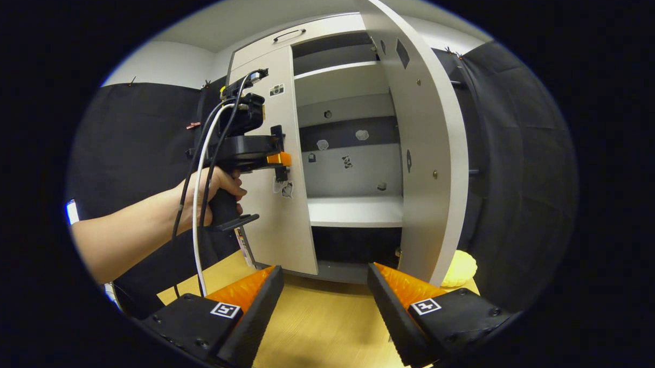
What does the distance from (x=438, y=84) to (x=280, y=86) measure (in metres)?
0.40

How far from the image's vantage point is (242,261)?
78.4cm

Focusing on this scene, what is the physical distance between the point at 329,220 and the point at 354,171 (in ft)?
0.99

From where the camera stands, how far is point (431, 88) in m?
0.10

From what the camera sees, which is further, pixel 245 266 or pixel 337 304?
pixel 245 266

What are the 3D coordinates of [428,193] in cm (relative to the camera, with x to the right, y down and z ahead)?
(10.9, 1.0, 16.4)

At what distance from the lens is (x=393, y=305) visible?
72 mm

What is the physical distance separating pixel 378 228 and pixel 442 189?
0.58 meters

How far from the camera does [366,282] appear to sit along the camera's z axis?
16.71 inches

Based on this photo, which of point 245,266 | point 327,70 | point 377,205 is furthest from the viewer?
point 245,266

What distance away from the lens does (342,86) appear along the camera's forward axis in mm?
499

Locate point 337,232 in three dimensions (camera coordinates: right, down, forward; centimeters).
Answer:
(4.5, 23.7, 71.8)

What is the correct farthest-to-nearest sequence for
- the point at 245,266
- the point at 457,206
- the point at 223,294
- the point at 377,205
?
the point at 245,266 → the point at 377,205 → the point at 457,206 → the point at 223,294

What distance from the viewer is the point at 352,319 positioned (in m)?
0.36

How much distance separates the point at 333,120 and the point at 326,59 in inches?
11.83

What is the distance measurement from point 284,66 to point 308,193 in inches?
22.36

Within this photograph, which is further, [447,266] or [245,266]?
[245,266]

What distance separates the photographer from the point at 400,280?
0.10 m

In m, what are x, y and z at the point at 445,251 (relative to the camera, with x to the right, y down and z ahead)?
(0.102, 0.064, 0.112)

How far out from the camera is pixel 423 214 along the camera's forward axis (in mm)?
184

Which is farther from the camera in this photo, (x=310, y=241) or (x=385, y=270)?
(x=310, y=241)

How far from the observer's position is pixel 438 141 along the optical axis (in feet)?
0.39

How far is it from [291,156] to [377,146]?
0.36 meters
